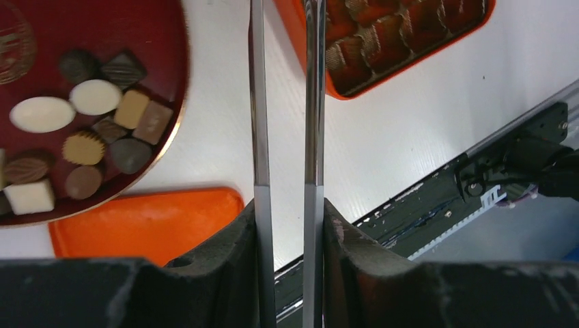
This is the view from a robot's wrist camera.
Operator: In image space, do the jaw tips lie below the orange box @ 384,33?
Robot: Yes.
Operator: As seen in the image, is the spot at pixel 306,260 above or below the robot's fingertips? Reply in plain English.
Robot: The spot at pixel 306,260 appears below the robot's fingertips in the image.
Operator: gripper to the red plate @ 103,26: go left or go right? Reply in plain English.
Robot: Hmm, left.
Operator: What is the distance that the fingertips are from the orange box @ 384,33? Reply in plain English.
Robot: Roughly 20.5 cm.
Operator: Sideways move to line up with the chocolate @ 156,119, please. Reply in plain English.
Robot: Looks like 11.9 cm left.
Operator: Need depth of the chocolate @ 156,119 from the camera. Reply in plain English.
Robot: Maybe 25.9 cm.
